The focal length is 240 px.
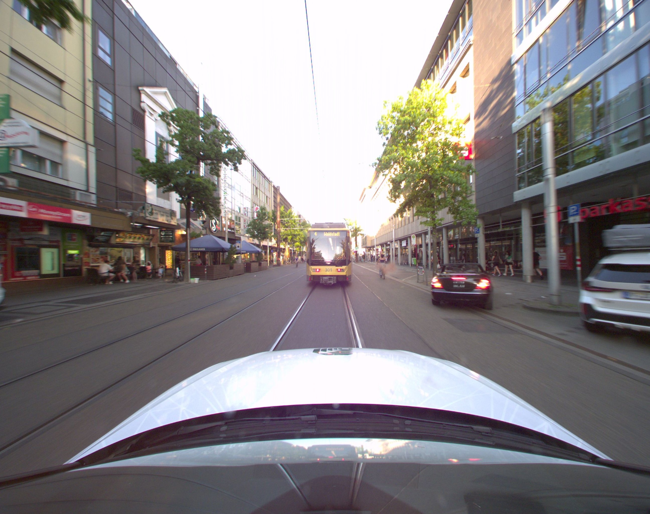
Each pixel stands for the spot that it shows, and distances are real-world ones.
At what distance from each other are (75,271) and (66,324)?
9.69 meters

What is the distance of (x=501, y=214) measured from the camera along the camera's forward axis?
1420cm

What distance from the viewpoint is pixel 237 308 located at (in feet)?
24.5

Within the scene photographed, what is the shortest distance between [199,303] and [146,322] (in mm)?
2415

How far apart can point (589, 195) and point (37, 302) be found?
72.8 feet

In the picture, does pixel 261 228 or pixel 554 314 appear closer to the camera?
pixel 554 314

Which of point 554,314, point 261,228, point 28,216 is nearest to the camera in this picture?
point 554,314

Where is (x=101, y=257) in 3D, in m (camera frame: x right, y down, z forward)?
(-13.29, 0.12, 14.19)

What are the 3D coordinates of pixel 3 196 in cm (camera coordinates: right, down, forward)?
(-1095, -196, 817)

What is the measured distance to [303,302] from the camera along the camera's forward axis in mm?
8281

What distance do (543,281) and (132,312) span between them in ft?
56.2

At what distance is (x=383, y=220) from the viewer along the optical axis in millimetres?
46534

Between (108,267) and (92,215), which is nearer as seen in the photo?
(92,215)

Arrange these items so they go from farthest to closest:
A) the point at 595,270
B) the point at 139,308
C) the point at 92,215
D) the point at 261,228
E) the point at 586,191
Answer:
the point at 261,228, the point at 92,215, the point at 586,191, the point at 139,308, the point at 595,270

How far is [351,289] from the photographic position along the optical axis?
11.1m

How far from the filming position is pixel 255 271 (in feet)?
84.9

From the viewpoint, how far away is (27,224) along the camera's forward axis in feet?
32.2

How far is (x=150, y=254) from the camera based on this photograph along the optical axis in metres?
18.2

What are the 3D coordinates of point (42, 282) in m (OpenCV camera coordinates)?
(-13.29, 1.23, 11.27)

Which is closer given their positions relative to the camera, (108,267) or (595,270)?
(595,270)

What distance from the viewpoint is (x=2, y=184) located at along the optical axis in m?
9.47

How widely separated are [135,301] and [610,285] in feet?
42.7

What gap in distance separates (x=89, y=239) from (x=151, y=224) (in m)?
2.92
